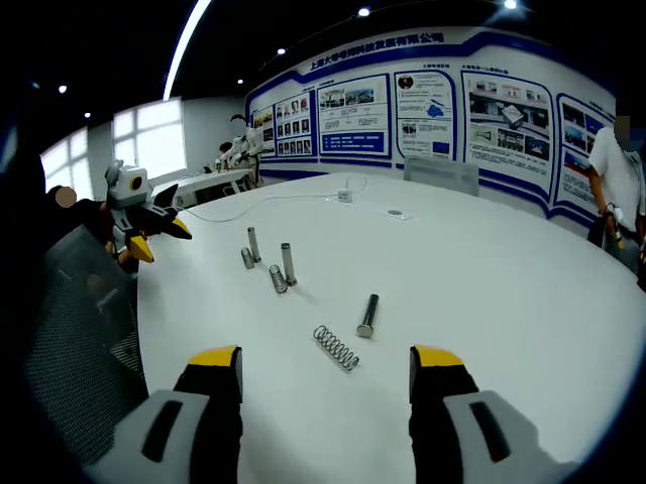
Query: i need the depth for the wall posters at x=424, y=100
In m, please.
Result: 1.624 m
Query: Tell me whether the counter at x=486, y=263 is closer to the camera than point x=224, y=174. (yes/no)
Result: yes
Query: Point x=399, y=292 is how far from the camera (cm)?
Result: 25.7 cm
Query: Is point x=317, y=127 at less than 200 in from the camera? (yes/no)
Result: yes
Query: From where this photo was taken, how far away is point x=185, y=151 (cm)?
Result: 349.6 cm
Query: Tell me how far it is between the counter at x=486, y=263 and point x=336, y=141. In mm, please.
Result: 2819 mm
